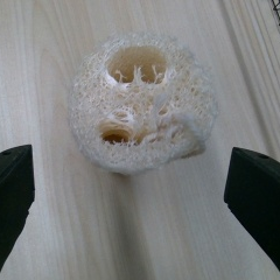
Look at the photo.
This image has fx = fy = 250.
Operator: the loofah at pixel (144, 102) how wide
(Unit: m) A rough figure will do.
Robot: 0.06 m.
